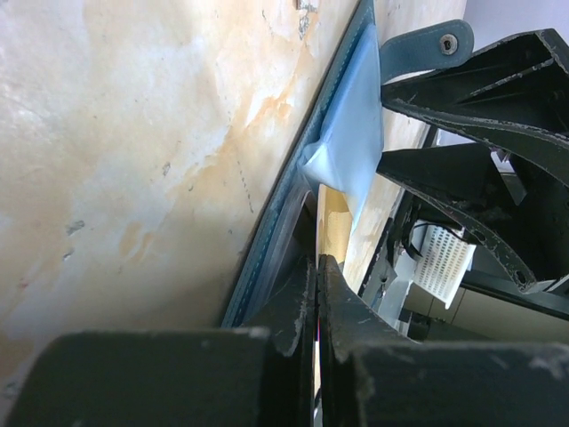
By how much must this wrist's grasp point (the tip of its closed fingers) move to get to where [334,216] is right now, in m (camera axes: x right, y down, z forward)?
(0.008, -0.018, 0.009)

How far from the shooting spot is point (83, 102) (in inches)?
2.50

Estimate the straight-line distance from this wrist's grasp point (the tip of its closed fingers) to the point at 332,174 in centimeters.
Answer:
3.7

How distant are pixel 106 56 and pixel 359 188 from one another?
6.36 inches

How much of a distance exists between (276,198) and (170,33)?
6.5 cm

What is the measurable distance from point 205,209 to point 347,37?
94 millimetres

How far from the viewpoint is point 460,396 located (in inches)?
1.14

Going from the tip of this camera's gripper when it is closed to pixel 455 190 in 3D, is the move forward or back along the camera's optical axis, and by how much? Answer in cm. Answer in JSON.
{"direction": "forward", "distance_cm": 8.0}

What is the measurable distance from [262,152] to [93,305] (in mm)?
63

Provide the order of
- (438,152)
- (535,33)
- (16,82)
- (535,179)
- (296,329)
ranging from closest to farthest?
1. (16,82)
2. (296,329)
3. (535,33)
4. (535,179)
5. (438,152)

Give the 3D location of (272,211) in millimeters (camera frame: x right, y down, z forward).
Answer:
(-4, -1, 128)

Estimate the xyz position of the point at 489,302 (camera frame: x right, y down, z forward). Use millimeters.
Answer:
(2298, 1003, 4108)

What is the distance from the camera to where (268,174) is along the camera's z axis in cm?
12.6

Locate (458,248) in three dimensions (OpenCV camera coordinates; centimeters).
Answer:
(38.7, 7.8, 82.4)

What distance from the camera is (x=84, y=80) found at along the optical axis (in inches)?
2.46

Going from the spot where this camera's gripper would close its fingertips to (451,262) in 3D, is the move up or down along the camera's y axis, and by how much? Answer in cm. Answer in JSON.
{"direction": "down", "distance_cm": 9.6}

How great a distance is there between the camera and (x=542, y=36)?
169 mm

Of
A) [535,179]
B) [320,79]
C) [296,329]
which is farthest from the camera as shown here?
[535,179]

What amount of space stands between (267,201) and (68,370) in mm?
100

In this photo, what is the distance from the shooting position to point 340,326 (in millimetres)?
79

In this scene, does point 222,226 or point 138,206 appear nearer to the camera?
point 138,206

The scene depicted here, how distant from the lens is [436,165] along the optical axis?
0.240 metres

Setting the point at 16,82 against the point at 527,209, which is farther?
the point at 527,209

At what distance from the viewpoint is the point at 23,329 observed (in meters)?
0.066

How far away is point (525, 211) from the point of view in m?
0.214

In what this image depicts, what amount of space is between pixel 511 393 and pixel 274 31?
0.335 feet
